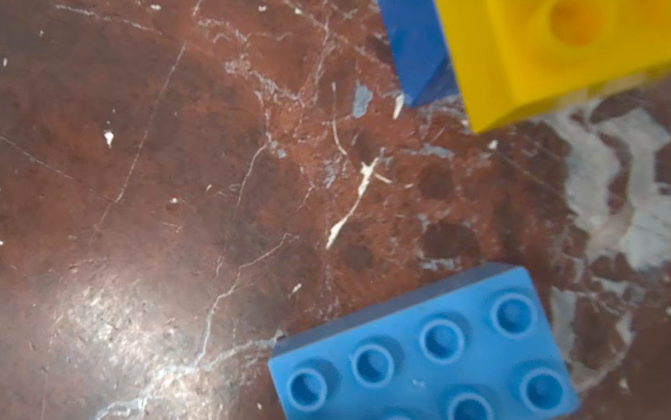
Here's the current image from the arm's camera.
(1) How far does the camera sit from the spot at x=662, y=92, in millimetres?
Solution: About 129 mm
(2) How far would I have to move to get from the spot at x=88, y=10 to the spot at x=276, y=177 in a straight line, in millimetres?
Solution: About 79 mm
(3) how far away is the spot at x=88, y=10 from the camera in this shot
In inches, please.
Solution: About 4.9 in
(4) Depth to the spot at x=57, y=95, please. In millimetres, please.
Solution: About 122 mm
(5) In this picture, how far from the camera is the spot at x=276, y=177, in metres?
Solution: About 0.123 m
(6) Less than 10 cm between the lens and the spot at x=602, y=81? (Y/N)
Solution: Y
